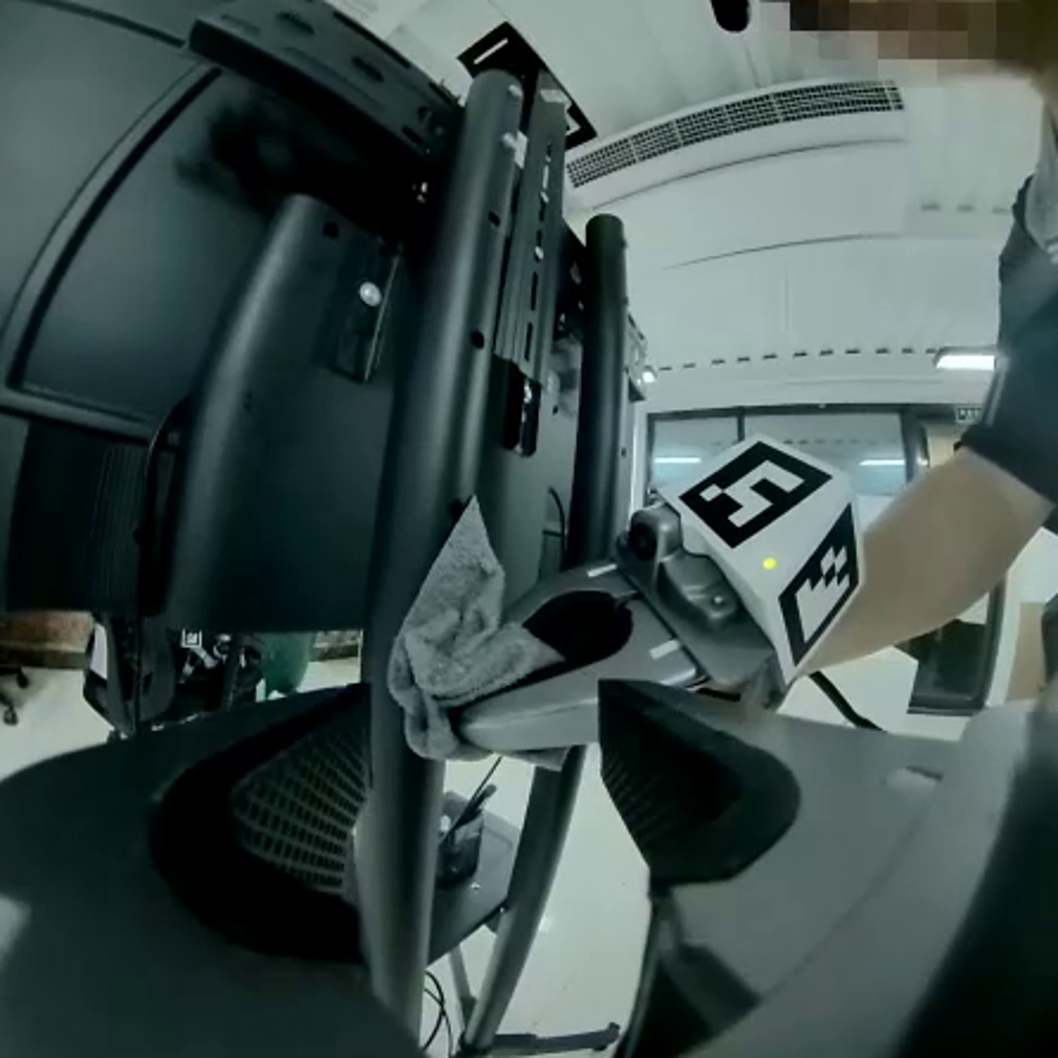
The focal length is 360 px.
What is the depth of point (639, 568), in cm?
17.1
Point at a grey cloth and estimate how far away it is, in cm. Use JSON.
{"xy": [454, 655], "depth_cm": 14.1}
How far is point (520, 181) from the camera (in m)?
0.285
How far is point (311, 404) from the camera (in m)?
0.215
